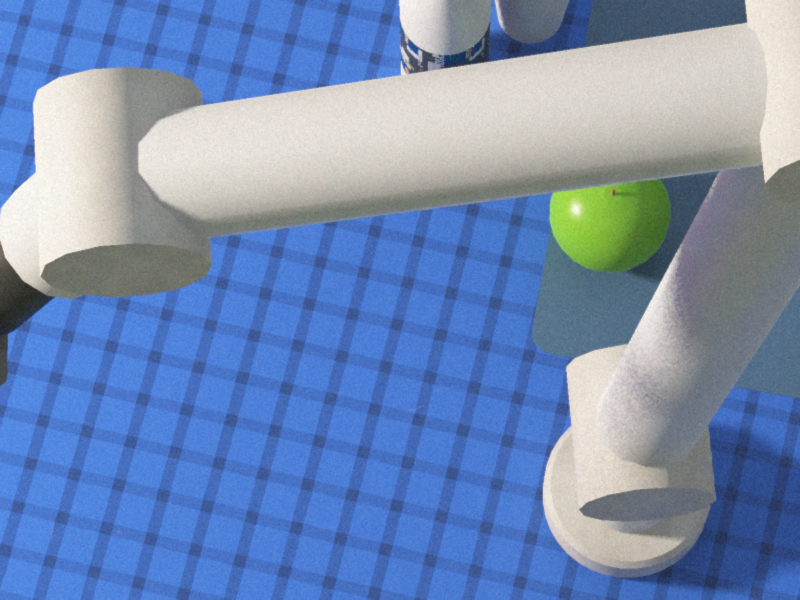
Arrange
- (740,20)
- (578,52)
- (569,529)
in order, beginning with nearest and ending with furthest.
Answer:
(578,52) < (569,529) < (740,20)

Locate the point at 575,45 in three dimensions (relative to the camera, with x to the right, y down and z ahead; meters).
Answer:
(0.122, -0.177, 2.312)

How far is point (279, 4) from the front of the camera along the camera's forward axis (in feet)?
7.623

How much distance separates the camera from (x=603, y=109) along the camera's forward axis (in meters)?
1.508

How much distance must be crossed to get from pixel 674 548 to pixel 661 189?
241 mm

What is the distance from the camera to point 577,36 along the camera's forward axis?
2.314 meters

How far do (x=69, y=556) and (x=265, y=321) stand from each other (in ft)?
0.680

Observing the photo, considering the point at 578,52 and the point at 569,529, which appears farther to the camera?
the point at 569,529

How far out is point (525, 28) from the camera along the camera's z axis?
228.0cm

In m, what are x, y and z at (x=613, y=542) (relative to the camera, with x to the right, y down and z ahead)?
(0.139, 0.158, 2.171)

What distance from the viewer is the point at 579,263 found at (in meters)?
2.230

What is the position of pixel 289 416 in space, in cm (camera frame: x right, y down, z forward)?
(-7.4, 7.8, 223.5)

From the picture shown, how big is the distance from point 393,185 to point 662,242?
0.695 metres

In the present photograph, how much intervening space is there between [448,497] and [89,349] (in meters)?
0.264

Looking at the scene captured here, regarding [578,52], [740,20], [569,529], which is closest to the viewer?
[578,52]

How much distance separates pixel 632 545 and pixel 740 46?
0.736m

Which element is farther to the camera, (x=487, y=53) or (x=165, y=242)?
(x=487, y=53)

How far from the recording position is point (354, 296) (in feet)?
7.413

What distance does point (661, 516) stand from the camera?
81.75 inches

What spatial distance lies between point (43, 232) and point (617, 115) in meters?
0.303

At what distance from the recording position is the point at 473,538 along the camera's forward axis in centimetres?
220.9

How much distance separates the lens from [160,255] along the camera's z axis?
1.621 metres
